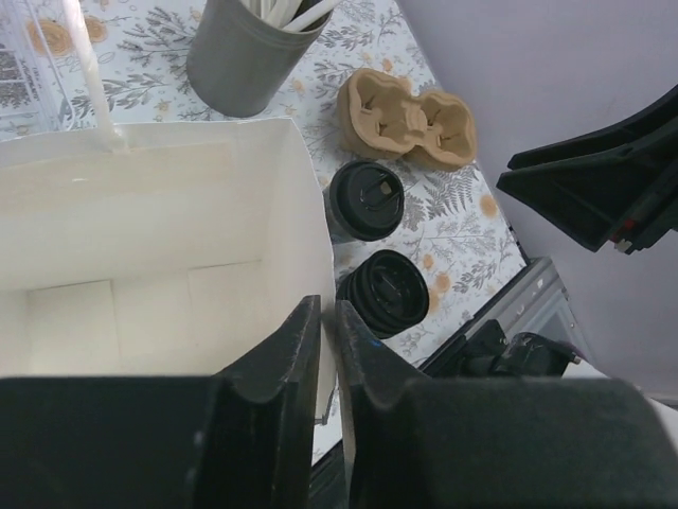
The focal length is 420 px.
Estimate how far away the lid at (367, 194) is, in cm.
43.6
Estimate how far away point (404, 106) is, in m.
0.548
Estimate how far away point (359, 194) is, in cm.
42.7
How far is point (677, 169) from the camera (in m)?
0.233
